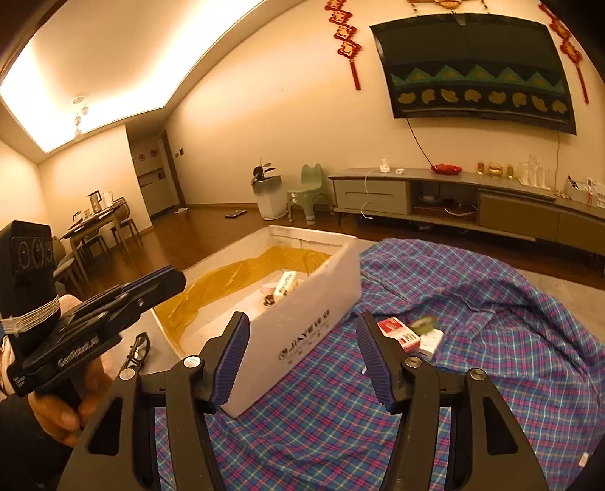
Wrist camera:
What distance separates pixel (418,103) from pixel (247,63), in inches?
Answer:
Around 82.4 inches.
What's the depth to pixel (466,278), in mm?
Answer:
Around 345 millimetres.
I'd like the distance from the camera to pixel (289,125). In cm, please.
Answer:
Around 213.9 centimetres.
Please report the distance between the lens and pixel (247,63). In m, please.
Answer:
Around 2.025 metres.
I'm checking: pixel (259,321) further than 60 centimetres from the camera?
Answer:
No.
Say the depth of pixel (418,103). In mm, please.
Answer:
Around 1199 millimetres.
